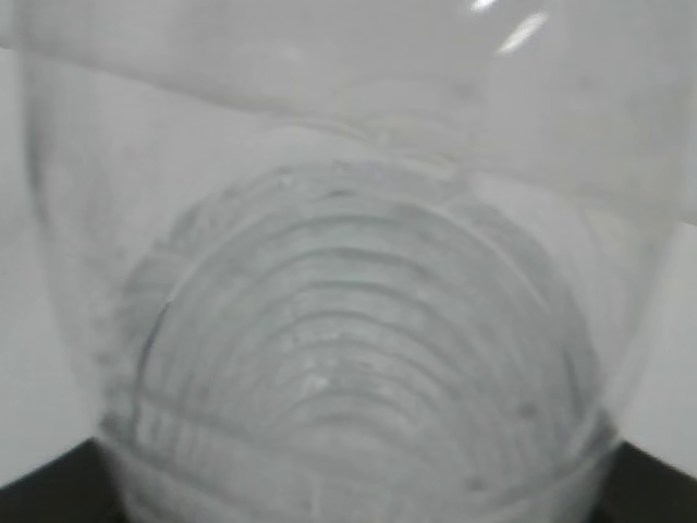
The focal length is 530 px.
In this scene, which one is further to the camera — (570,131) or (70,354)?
(570,131)

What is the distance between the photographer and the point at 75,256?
0.35m

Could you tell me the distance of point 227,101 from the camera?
49.7cm

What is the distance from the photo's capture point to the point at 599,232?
39.2cm

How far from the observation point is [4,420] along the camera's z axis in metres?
0.26

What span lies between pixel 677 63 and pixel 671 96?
0.081 feet

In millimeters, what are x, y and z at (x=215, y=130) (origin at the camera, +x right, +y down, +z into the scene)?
(-119, -98, 467)

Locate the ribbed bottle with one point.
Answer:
(350, 272)

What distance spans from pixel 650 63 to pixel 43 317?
0.41 meters

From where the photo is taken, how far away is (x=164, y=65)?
0.51 meters

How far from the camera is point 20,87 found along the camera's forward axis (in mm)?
507

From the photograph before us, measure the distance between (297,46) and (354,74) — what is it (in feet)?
0.17

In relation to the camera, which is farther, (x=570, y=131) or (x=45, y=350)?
(x=570, y=131)

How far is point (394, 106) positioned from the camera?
0.44m

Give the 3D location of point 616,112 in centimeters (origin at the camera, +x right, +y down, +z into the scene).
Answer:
(18.7, -9.1, 37.9)

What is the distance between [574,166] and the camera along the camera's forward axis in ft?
1.36

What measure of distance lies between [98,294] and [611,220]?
14.15 inches
